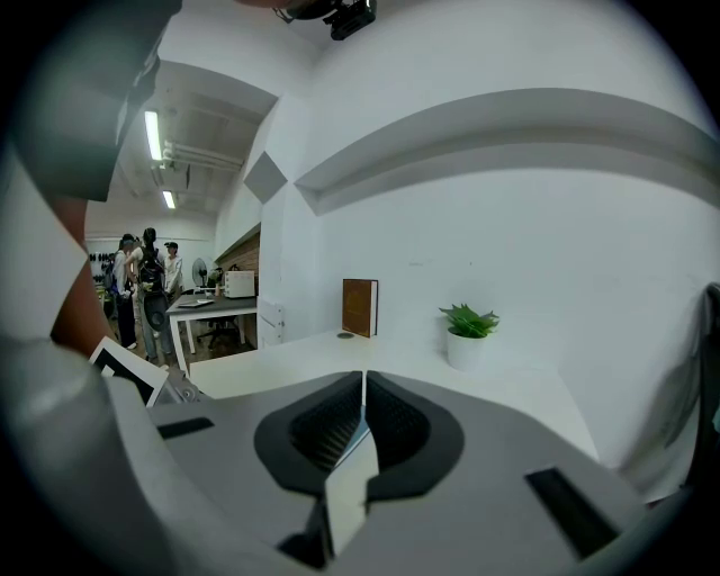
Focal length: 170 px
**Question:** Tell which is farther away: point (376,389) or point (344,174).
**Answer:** point (344,174)

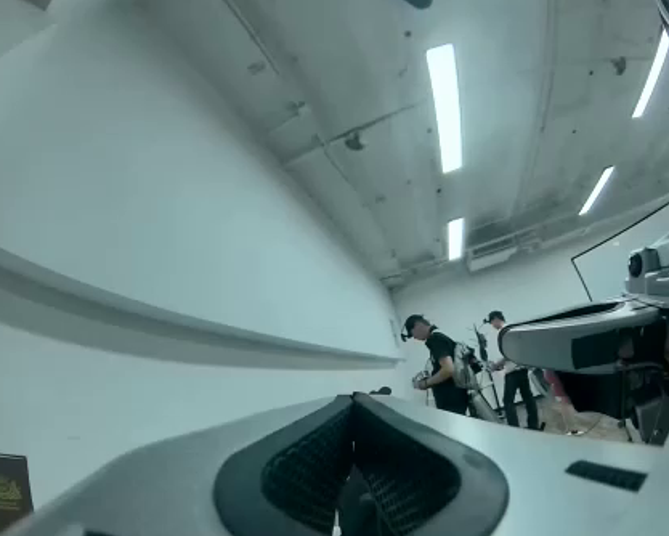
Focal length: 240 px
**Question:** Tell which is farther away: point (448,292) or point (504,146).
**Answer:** point (448,292)

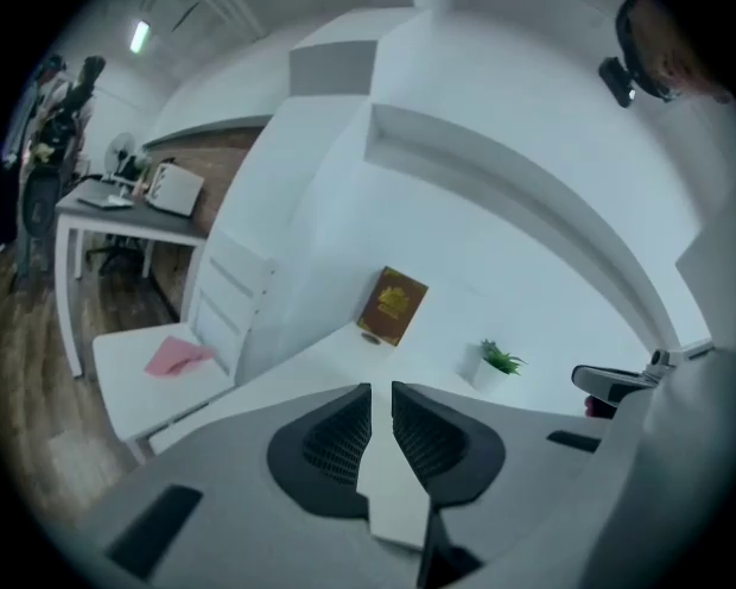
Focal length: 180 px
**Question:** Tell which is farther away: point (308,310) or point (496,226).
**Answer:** point (308,310)

